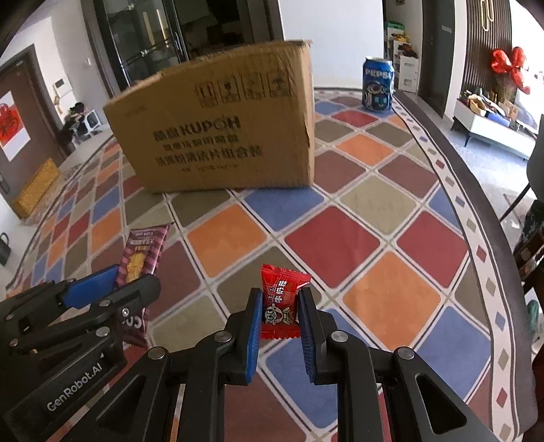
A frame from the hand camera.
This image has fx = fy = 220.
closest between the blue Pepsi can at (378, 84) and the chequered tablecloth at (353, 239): chequered tablecloth
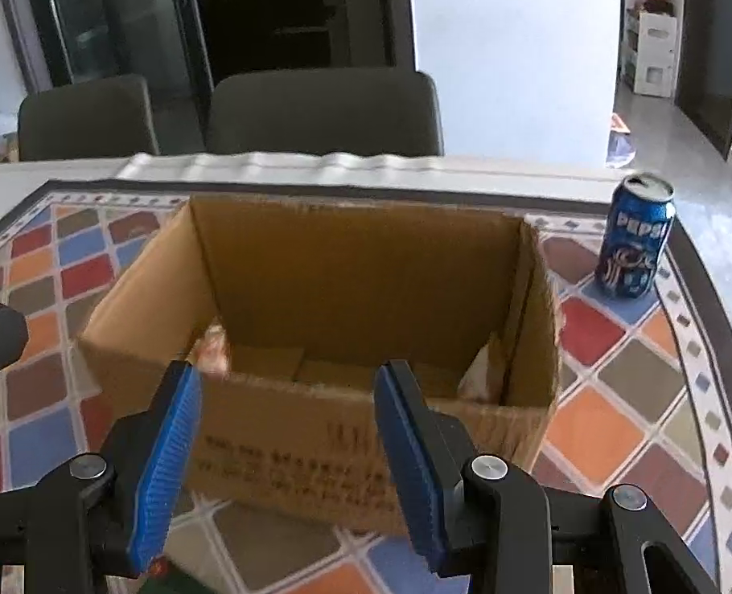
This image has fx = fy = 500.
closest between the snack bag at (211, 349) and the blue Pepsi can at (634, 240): snack bag
